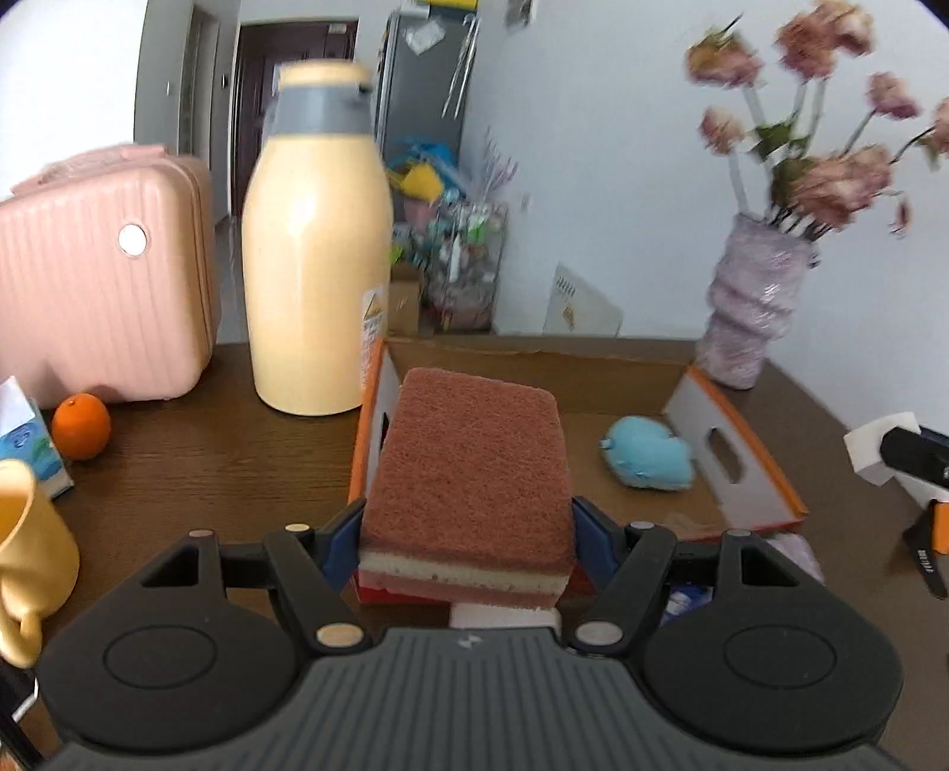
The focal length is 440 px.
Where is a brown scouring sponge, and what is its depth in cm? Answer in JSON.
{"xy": [468, 474], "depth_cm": 13.9}
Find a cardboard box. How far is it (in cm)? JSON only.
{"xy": [742, 468], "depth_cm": 35.2}
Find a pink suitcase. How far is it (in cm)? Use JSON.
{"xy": [101, 278], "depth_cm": 27.3}
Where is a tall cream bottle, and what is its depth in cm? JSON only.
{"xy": [317, 254], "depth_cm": 32.5}
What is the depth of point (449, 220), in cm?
199.2
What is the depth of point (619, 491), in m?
0.368
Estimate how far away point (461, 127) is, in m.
2.510
